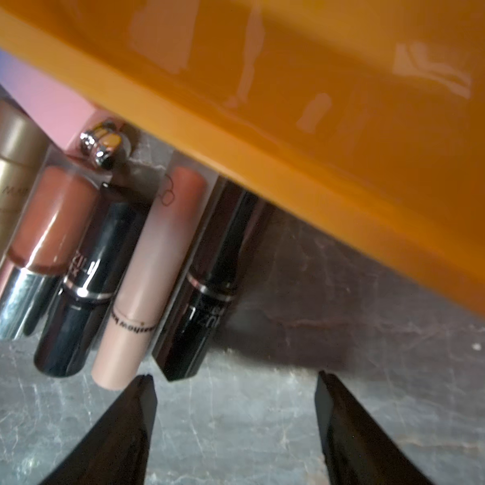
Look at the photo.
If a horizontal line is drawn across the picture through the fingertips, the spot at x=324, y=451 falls below it.
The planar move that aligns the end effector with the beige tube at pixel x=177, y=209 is 2.1 cm to the left and 5.2 cm up.
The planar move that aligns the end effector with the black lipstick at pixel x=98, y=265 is 5.1 cm to the left and 3.3 cm up.
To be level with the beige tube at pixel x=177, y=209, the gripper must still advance 2.9 cm.
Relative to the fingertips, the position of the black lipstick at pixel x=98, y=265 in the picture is higher.
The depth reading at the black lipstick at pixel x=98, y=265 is 10.3 cm.
